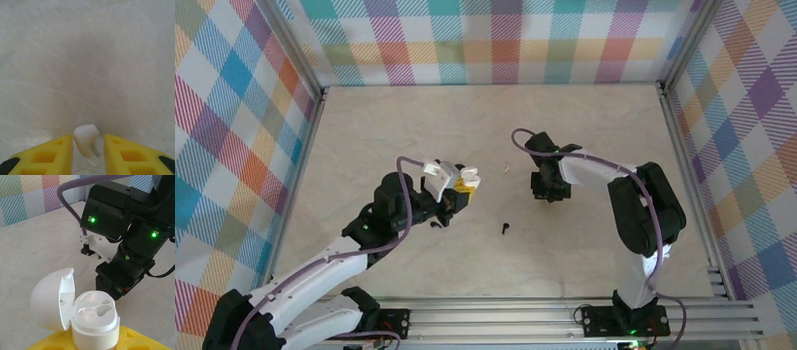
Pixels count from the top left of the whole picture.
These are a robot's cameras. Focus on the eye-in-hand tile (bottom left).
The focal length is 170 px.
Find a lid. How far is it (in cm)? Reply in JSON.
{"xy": [50, 300], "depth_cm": 6.3}
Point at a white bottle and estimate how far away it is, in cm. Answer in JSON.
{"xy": [94, 332], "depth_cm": 6.4}
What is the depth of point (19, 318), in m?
0.32
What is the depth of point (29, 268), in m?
0.42
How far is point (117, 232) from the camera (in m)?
0.23
